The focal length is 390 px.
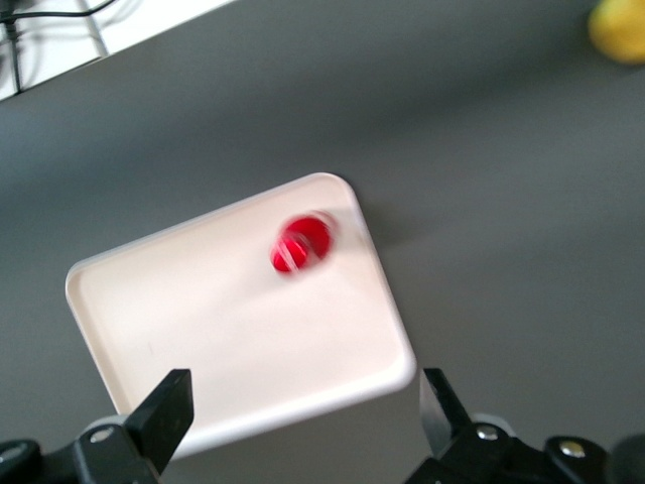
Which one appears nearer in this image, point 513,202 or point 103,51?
point 513,202

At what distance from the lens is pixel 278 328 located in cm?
46.8

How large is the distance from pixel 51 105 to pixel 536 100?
0.56 meters

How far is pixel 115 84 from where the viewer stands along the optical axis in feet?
1.50

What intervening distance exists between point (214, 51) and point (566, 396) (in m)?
0.57

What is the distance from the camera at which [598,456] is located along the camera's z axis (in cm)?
8.4

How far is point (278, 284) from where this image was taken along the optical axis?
0.46m

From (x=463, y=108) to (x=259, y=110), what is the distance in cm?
22.9

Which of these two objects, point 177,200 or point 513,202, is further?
point 177,200

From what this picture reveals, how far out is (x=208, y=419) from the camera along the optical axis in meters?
0.49

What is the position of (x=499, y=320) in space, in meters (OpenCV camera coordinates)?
(0.199, 0.089, 0.446)

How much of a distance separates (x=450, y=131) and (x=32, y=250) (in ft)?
1.73

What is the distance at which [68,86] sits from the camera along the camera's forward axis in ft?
1.51

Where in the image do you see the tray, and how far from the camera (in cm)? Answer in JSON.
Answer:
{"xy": [203, 334], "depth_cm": 47.6}

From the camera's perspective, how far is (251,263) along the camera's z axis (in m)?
0.46

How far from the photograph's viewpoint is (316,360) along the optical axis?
1.534 ft

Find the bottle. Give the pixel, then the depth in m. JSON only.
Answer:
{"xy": [300, 243], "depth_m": 0.334}

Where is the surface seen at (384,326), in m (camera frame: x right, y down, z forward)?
(0.067, 0.098, 0.456)

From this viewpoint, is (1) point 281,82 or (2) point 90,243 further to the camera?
(2) point 90,243
